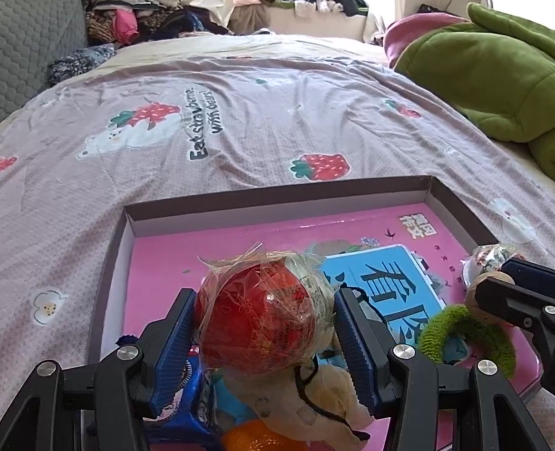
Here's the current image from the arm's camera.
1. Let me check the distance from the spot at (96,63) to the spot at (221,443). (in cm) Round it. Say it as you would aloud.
One hundred twenty-six centimetres
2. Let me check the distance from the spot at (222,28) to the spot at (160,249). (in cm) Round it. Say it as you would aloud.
Two hundred nine centimetres
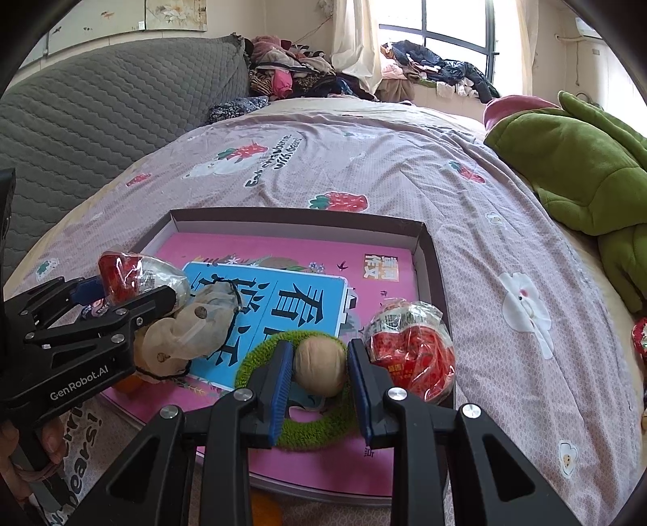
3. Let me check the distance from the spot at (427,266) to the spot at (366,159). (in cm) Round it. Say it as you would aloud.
Twenty-nine centimetres
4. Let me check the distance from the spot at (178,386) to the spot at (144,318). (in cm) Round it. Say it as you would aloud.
Six centimetres
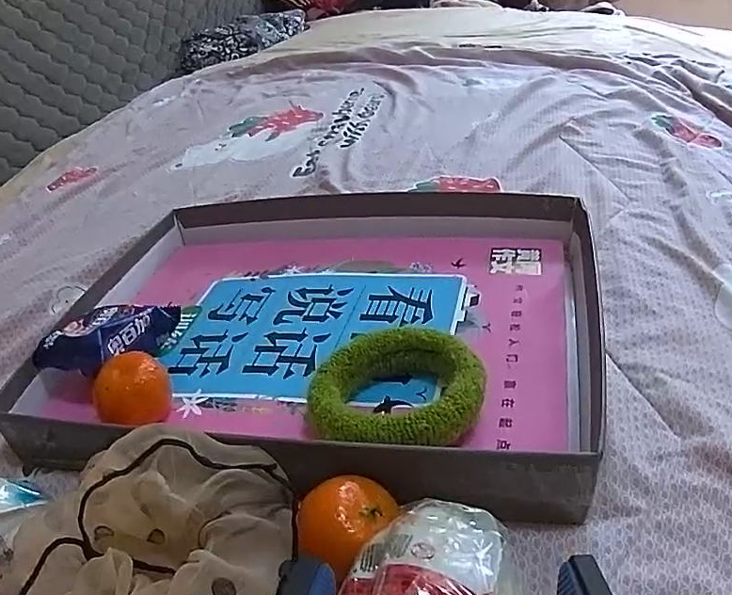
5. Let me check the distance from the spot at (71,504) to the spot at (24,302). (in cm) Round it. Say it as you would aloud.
Thirty centimetres
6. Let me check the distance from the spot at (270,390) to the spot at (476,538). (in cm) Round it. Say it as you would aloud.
Fifteen centimetres
